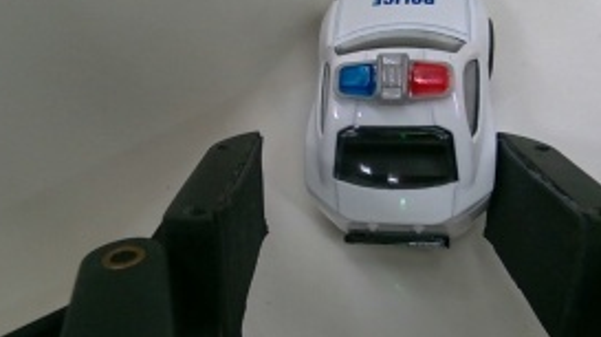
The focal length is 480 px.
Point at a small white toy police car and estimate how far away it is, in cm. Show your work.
Pixel: (399, 139)
Edge pixels: (315, 102), (491, 112)
Size in pixels = sqrt((491 - 315)^2 + (112 - 102)^2) = 176 px
Real size ≈ 3.5 cm
Distance = focal length * real size / size in pixels = 480 * 3.5 / 176 = 9.5 cm
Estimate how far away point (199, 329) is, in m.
0.074
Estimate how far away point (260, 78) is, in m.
0.135
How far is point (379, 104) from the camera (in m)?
0.093
